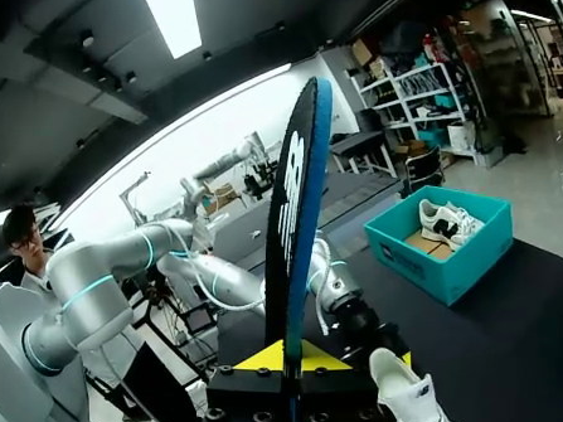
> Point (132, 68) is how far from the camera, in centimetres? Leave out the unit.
307.2
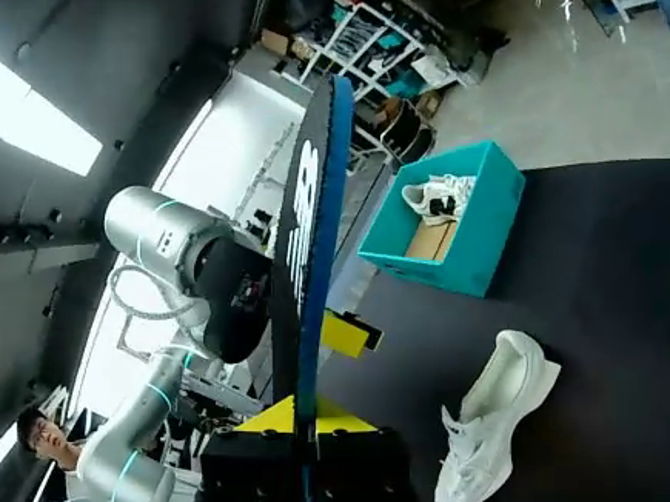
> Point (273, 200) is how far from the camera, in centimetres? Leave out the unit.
427.1
